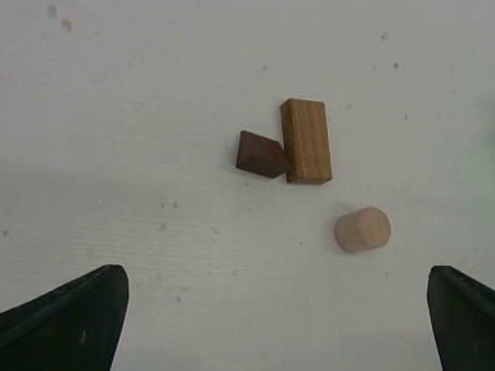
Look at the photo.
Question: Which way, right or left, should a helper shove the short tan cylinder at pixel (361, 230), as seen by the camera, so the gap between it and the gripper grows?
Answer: right

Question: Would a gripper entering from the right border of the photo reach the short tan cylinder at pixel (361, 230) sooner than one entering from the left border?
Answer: yes

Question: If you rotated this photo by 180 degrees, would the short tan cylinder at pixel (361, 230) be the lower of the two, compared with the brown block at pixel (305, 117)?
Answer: no

